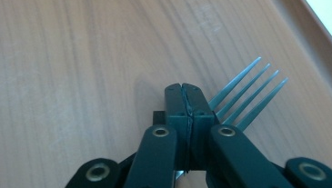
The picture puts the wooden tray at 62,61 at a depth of 12 cm.
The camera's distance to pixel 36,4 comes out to 13 cm.
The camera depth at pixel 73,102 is 11 cm.
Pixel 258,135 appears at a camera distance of 11 cm.
